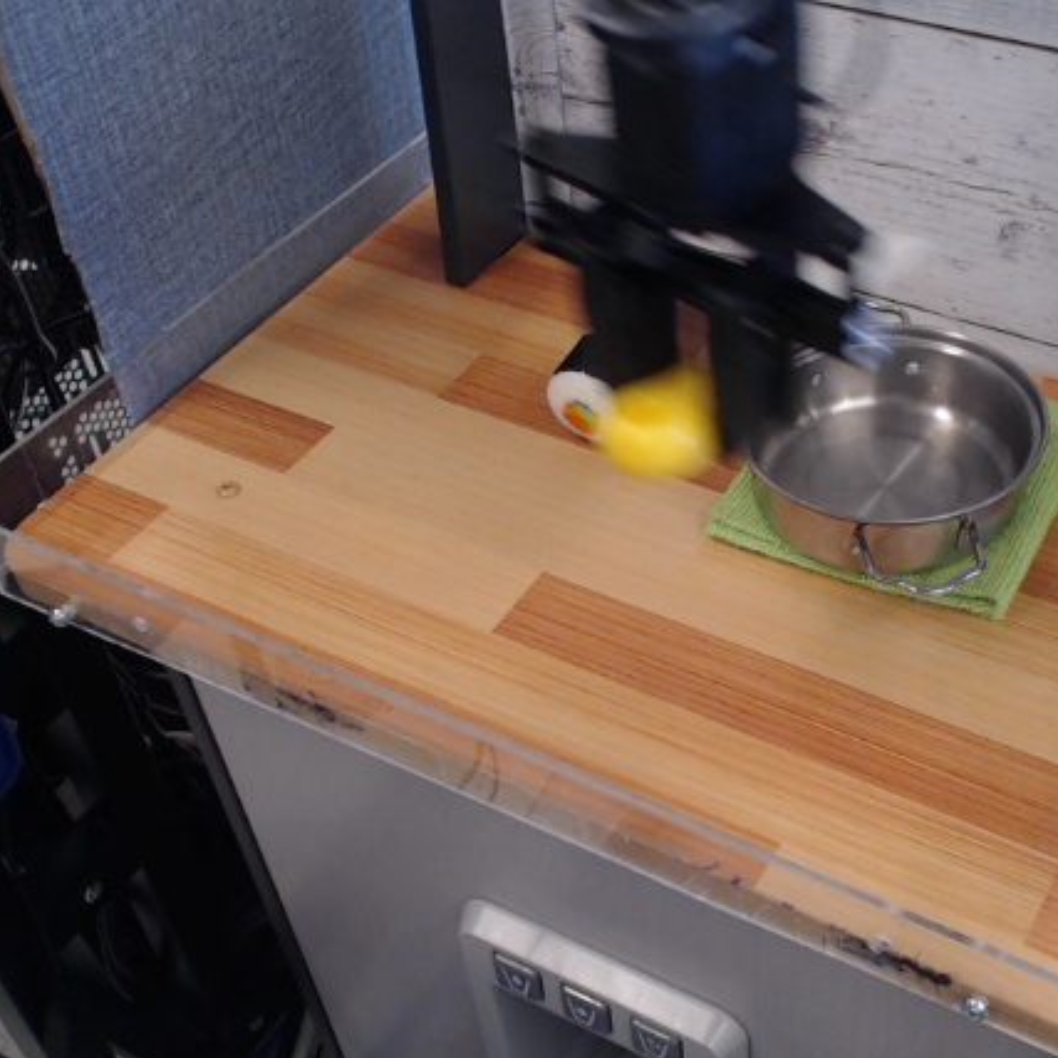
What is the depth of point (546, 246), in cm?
39.7
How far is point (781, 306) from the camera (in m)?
0.357
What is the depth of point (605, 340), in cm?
38.9
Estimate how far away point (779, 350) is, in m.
0.364
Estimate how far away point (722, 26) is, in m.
0.318
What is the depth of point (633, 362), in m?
0.398
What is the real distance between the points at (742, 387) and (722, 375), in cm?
0.6
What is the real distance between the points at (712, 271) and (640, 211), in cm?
2.3
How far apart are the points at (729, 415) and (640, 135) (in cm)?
7.1
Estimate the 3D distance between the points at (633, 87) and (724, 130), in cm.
2.2
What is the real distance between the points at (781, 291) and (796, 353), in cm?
3.1
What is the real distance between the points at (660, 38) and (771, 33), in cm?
3.5
